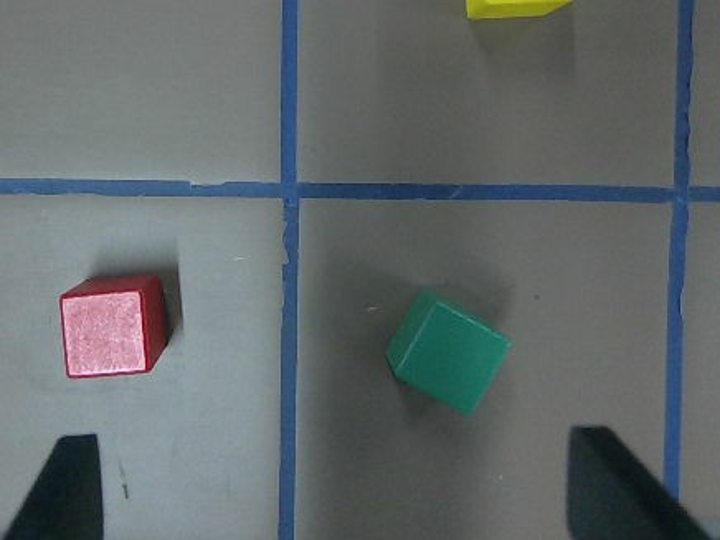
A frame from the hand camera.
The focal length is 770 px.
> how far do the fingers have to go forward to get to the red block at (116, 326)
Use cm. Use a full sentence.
Along the gripper's pointing direction, the red block at (116, 326) lies ahead of the fingertips by 26.5 centimeters.
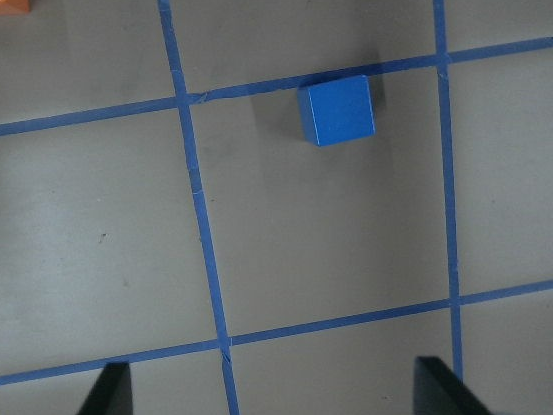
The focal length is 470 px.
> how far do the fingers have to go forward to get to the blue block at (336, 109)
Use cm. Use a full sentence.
Along the gripper's pointing direction, the blue block at (336, 109) lies ahead of the fingertips by 23.0 centimeters.
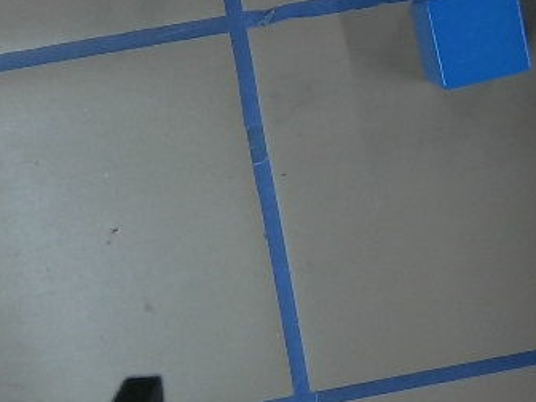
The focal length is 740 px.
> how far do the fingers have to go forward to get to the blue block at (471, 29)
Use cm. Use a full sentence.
Along the gripper's pointing direction, the blue block at (471, 29) lies ahead of the fingertips by 24.4 centimeters.
